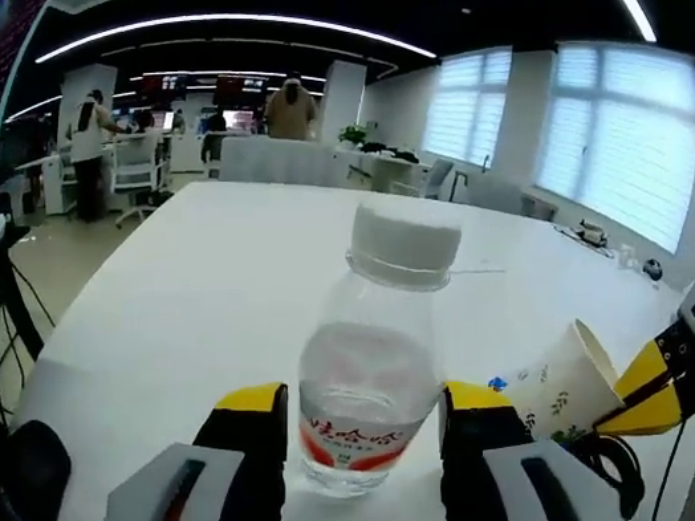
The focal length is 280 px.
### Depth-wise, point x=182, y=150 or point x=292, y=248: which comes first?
Point x=292, y=248, by the look of it.

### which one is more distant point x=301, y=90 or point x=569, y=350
That would be point x=301, y=90.

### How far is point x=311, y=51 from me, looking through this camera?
About 448.7 cm.

